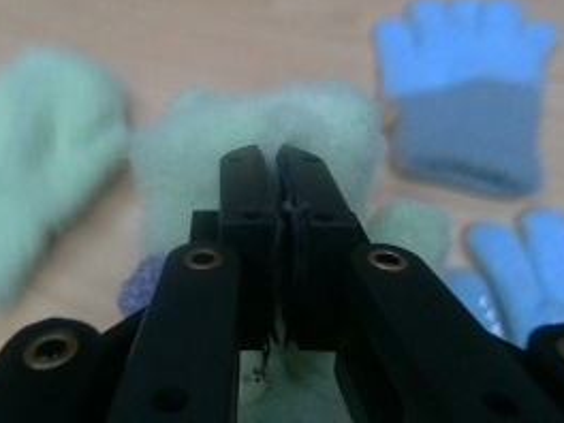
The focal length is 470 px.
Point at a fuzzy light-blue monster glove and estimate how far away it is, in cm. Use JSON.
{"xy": [462, 52], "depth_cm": 23.2}
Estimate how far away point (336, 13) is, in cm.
26.6
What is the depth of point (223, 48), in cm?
25.3
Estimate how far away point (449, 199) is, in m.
0.197
